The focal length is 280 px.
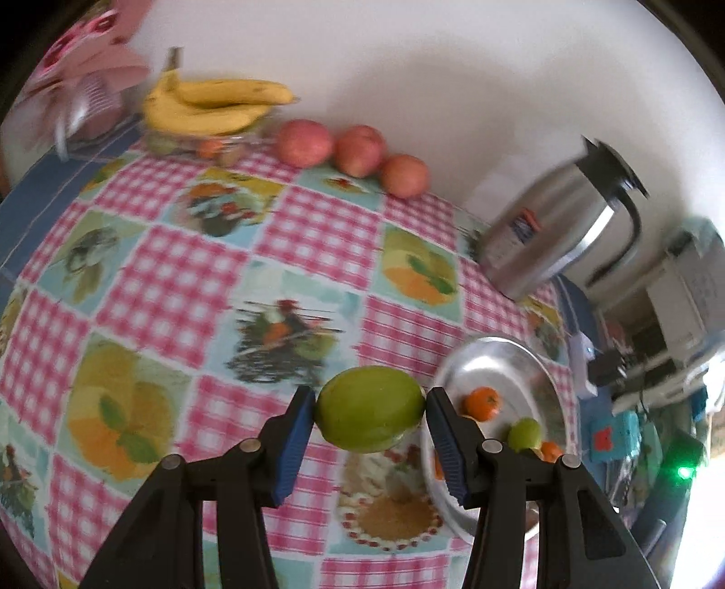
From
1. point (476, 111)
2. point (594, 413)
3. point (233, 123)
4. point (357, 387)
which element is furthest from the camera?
point (594, 413)

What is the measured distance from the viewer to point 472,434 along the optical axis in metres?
0.080

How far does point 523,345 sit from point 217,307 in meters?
0.330

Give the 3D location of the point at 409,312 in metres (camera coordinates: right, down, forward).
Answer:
(0.044, -0.006, 0.292)

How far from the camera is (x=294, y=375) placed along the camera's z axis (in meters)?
0.219

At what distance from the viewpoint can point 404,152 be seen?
38.0 cm

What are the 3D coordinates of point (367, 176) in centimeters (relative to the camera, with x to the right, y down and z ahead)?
(0.0, -21.8, 38.7)

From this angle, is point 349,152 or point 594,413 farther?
point 594,413

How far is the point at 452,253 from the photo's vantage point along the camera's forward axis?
0.372 m

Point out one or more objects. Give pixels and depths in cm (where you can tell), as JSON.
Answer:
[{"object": "steel bowl", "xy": [493, 357], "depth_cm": 29.6}, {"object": "green fruit", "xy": [369, 407], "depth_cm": 10.2}, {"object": "pink bouquet", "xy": [86, 91]}]

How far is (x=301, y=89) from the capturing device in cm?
29.7

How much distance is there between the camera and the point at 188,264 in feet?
0.721

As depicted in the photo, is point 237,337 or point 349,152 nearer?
point 237,337

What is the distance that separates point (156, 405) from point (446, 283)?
33.0 cm

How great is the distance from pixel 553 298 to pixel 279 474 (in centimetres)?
54.8

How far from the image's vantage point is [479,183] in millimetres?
406

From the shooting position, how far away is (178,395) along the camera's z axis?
17.2 cm

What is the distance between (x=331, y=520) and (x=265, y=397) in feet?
0.367
